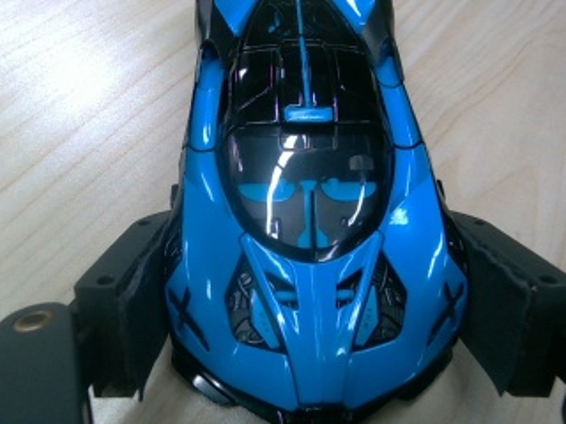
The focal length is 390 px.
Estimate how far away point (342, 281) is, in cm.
7.3
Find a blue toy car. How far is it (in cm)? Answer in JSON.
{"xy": [317, 269], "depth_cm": 7.3}
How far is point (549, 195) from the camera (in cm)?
12.4
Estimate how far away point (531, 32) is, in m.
0.165
